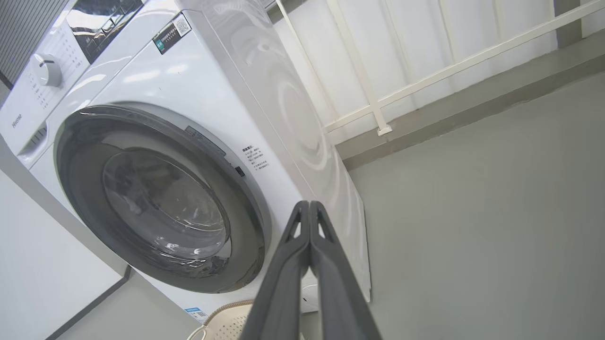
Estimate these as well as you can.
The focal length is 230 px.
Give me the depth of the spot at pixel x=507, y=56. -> 97.3 centimetres
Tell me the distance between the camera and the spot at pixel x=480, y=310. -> 42.2 centimetres
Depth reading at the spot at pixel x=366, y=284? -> 54.9 centimetres
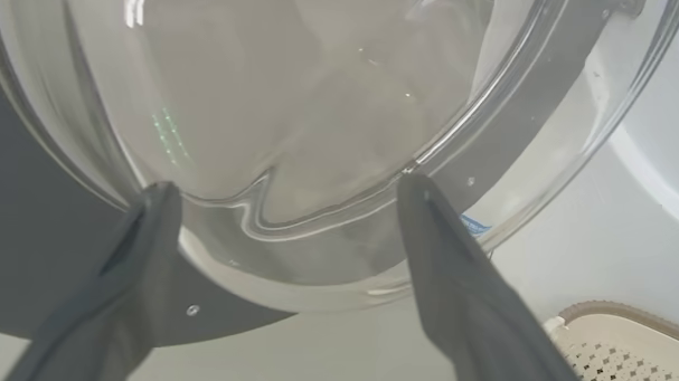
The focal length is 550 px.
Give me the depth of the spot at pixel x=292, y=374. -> 55.3 centimetres
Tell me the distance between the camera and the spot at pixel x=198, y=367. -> 54.7 centimetres
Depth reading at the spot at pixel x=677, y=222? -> 46.5 centimetres
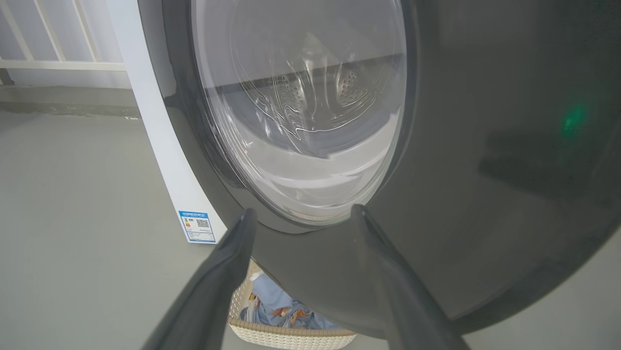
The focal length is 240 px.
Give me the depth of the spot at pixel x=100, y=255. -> 53.2 centimetres
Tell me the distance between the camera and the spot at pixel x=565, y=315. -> 50.3 centimetres
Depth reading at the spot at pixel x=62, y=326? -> 41.0 centimetres
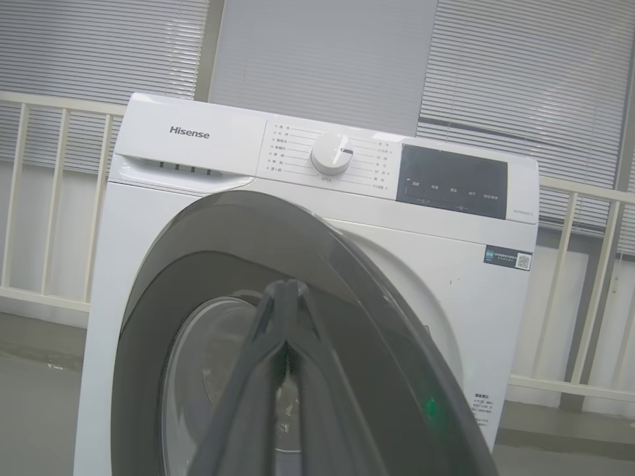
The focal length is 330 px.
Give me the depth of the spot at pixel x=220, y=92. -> 110.8 centimetres
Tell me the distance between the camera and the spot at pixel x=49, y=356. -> 100.3 centimetres
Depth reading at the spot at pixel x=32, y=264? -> 104.8 centimetres
